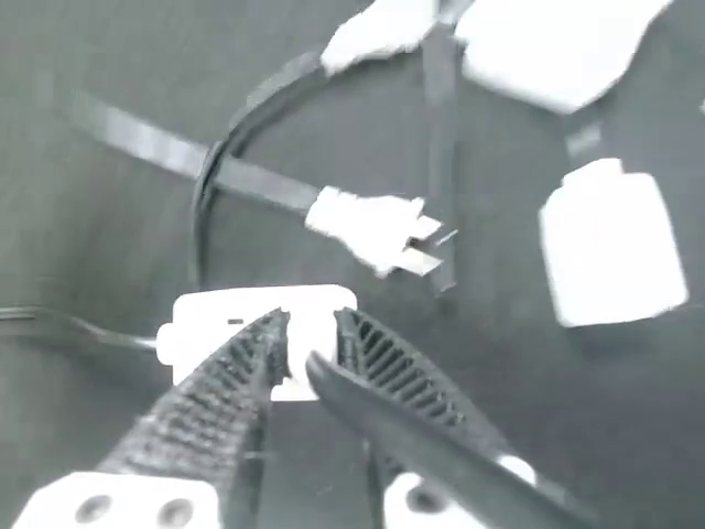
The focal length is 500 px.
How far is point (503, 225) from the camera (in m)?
0.199
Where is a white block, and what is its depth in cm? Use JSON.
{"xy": [208, 331], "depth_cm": 14.5}
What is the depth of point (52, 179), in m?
0.214
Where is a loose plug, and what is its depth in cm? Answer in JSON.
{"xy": [375, 226], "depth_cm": 19.0}
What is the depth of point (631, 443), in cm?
18.1
